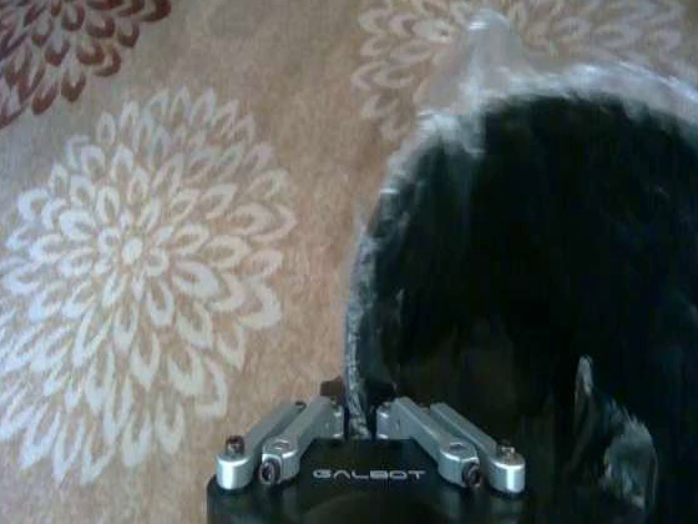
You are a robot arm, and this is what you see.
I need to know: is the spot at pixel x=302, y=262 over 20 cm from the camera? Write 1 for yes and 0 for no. 1
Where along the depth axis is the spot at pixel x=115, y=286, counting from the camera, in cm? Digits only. 52.4
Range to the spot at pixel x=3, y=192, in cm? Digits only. 60.8
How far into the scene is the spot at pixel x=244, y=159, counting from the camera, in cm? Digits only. 57.7
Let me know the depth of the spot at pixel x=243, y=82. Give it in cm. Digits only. 63.2
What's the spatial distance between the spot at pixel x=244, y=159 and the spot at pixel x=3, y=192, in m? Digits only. 0.394
